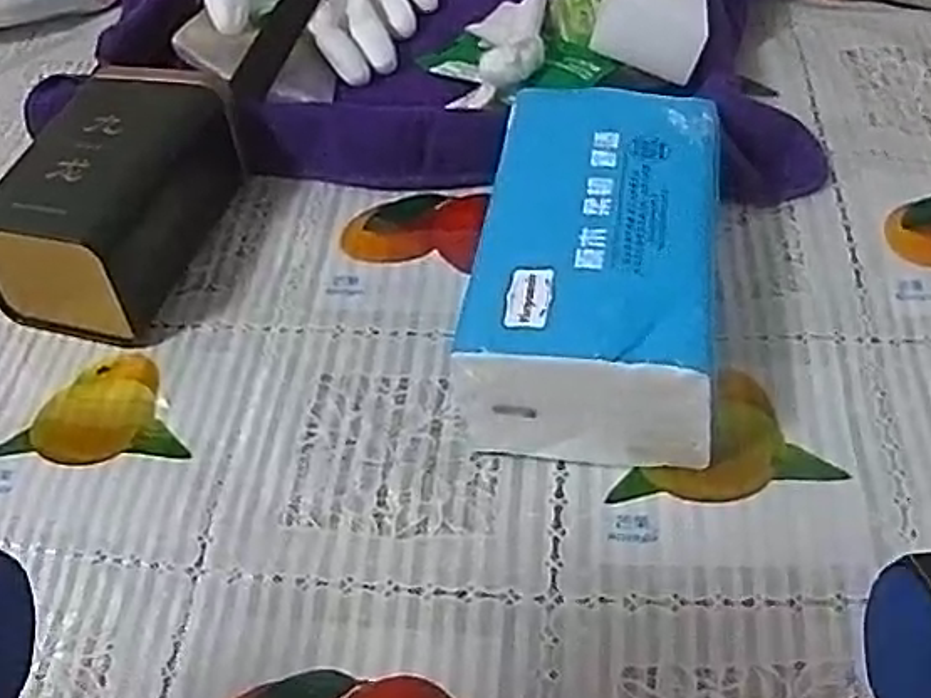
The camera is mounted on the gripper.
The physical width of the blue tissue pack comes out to 8.5 centimeters.
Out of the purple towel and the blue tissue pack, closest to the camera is the blue tissue pack.
